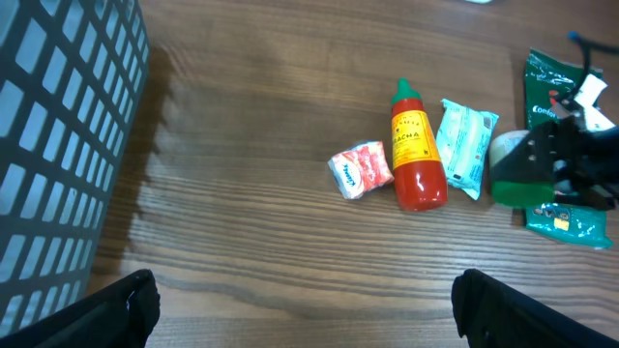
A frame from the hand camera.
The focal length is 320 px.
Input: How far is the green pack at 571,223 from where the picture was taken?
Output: Its depth is about 43.4 cm.
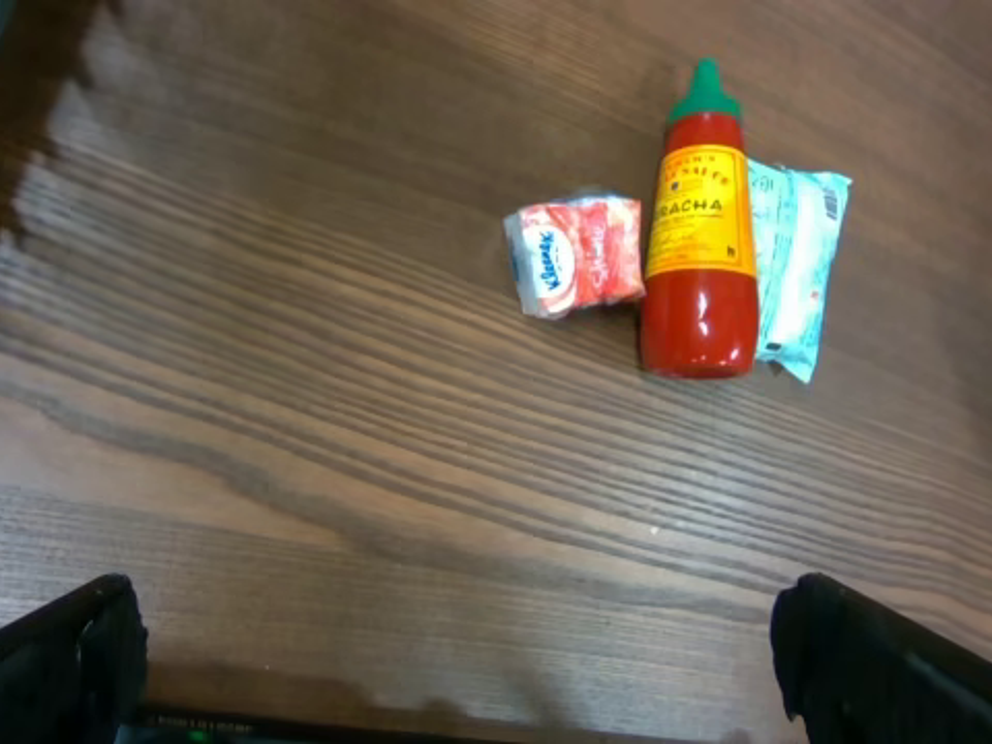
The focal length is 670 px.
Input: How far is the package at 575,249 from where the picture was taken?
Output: Its depth is about 33.9 cm.
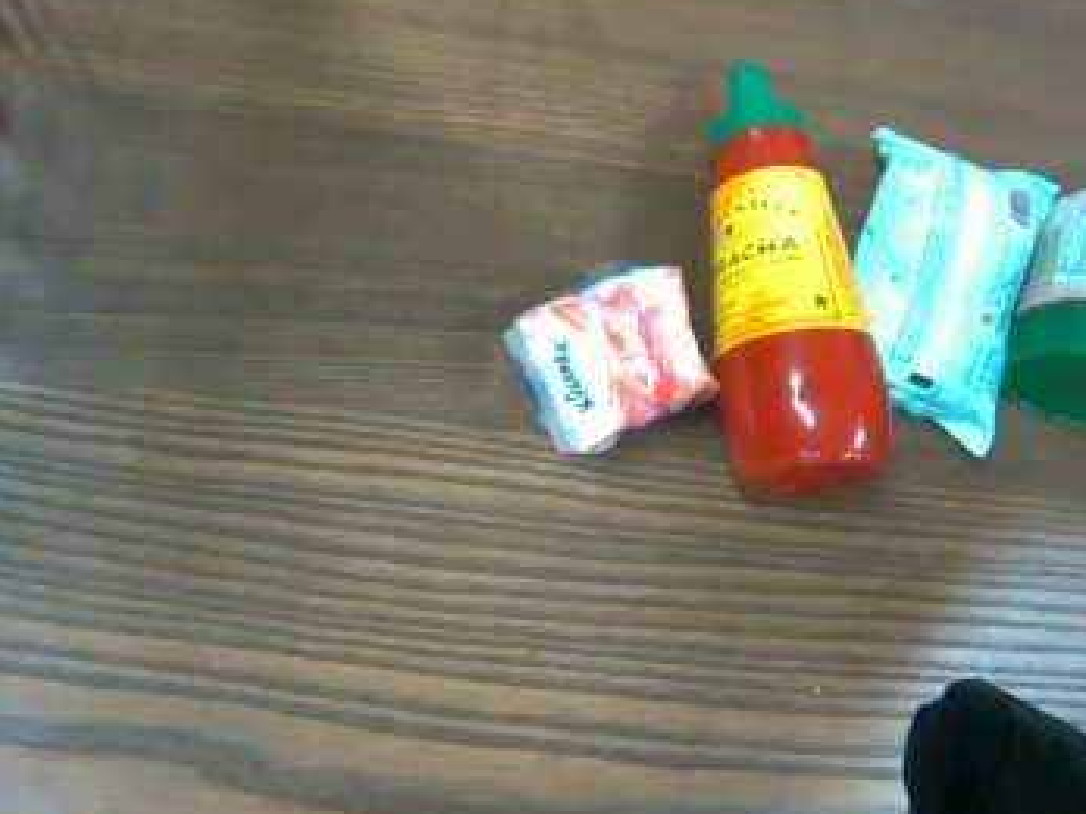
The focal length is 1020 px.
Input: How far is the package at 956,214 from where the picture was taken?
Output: Its depth is about 42.7 cm.
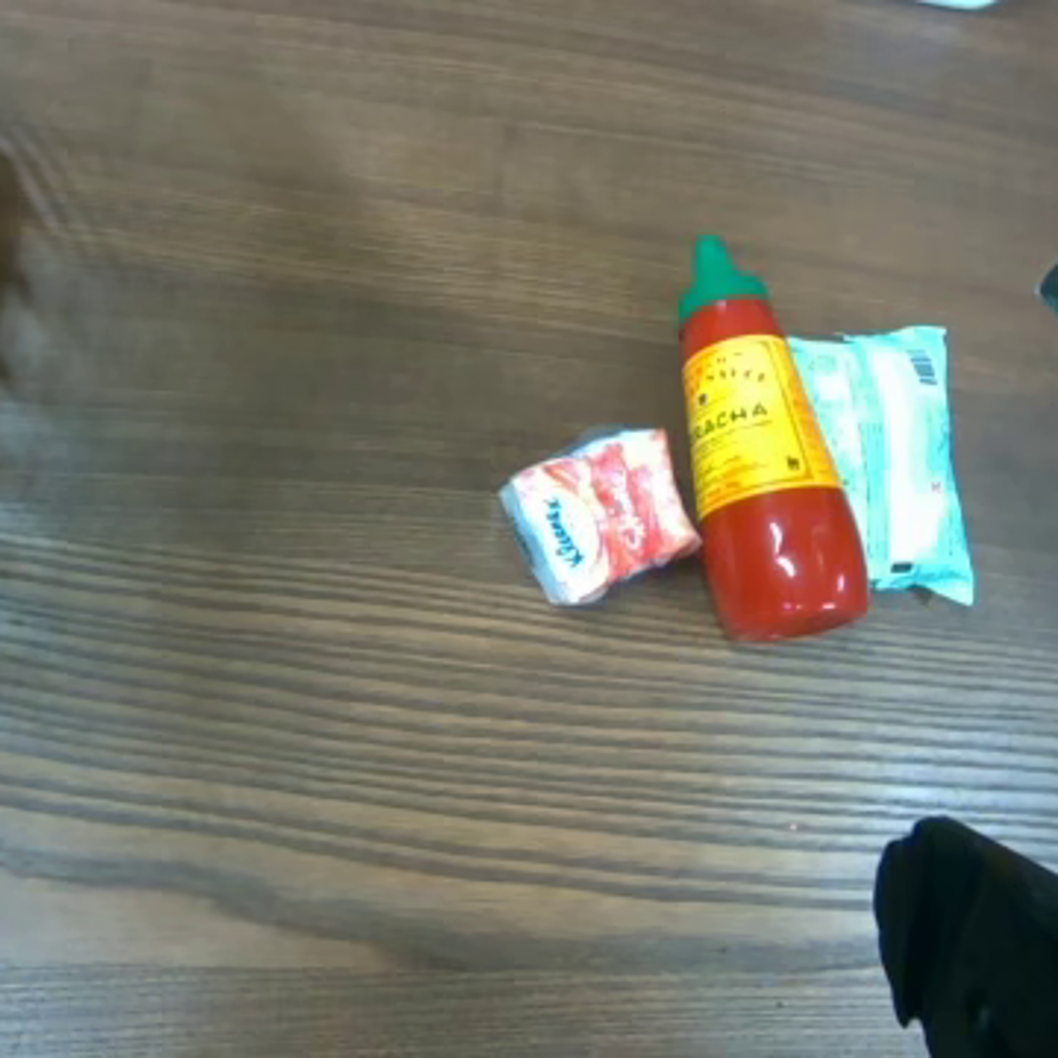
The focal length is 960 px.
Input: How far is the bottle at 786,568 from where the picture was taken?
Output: Its depth is about 35.9 cm.
